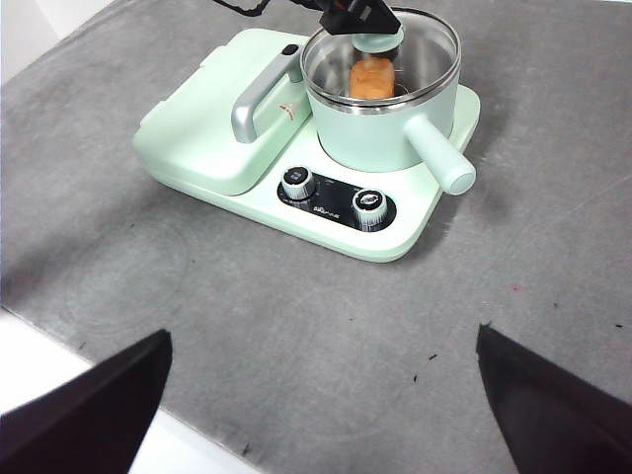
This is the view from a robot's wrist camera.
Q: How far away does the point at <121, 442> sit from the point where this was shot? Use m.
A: 0.098m.
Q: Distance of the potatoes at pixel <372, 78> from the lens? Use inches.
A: 17.1in.
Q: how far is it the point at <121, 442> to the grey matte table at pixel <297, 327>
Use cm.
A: 35.0cm.
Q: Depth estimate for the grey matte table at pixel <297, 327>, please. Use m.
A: 0.445m.
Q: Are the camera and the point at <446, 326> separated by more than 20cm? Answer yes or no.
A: Yes.
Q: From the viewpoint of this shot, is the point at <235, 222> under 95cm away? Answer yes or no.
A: Yes.
